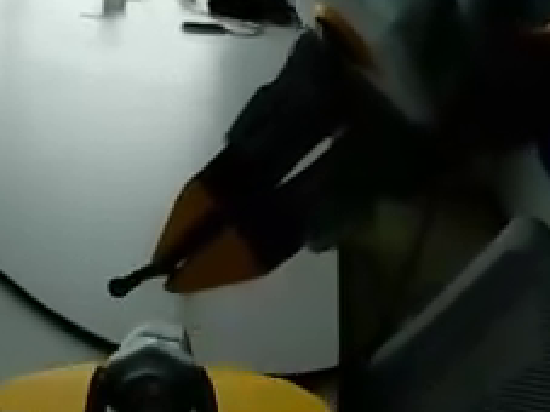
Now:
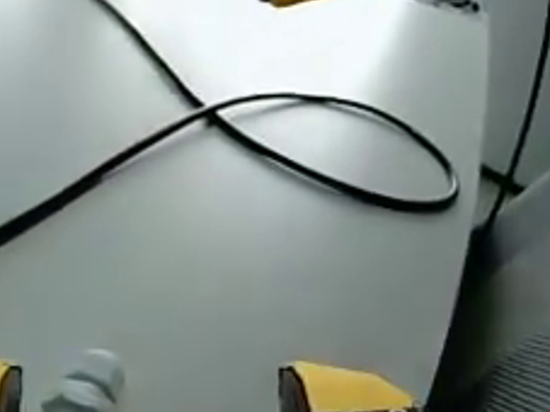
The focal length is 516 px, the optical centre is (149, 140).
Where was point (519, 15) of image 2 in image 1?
hidden
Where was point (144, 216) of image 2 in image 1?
out of view
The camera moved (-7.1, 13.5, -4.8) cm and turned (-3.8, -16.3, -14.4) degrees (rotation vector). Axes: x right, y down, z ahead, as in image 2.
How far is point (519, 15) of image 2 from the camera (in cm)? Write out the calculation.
In image 1: hidden, so can't triangulate
Depth ≈ 182.4 cm
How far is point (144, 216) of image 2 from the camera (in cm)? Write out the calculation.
In image 1: out of view, so can't triangulate
Depth ≈ 26.4 cm
